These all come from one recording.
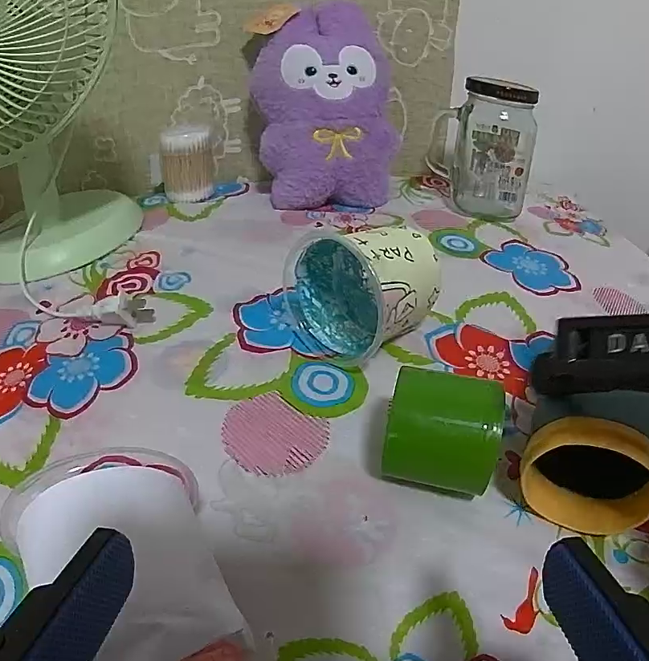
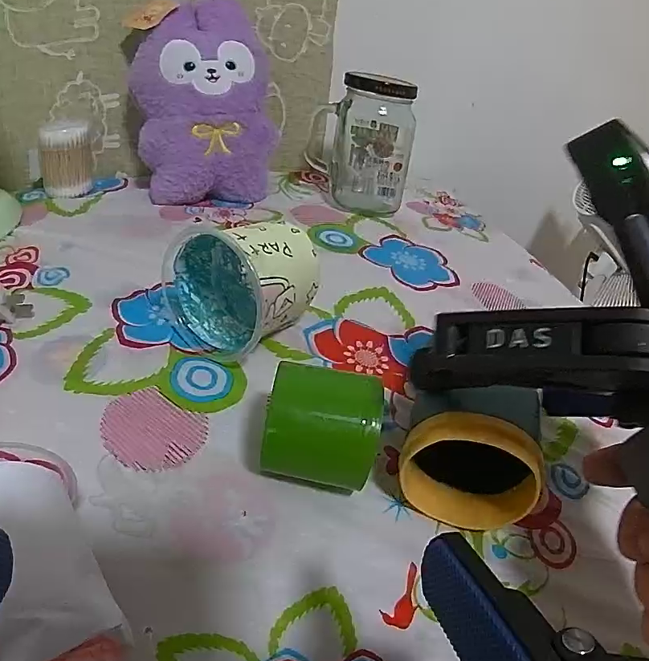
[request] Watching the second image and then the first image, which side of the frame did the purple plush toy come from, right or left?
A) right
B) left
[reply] B)
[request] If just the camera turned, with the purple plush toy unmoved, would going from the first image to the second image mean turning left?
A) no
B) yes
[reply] A)
